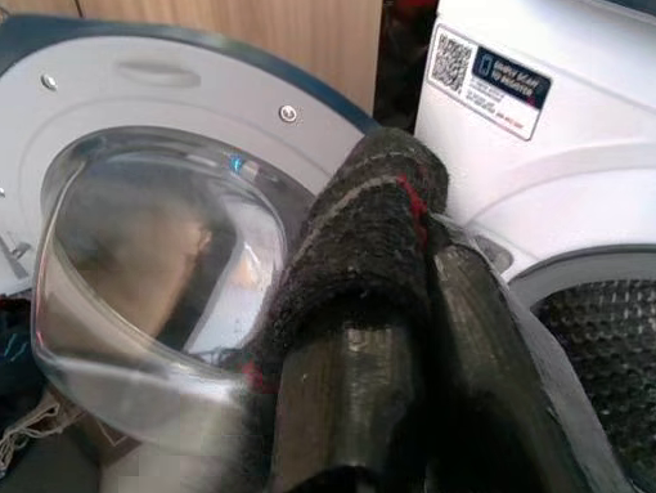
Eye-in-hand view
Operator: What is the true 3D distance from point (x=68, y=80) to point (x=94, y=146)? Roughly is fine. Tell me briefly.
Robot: ~0.05 m
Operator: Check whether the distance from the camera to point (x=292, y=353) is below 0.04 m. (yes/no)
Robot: No
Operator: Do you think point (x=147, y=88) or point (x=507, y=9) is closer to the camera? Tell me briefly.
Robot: It's point (x=507, y=9).
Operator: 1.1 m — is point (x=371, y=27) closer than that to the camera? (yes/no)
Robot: Yes
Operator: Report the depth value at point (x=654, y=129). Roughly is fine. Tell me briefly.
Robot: Somewhere near 0.26 m.
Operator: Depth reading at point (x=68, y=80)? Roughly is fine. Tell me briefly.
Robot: 0.38 m or so.
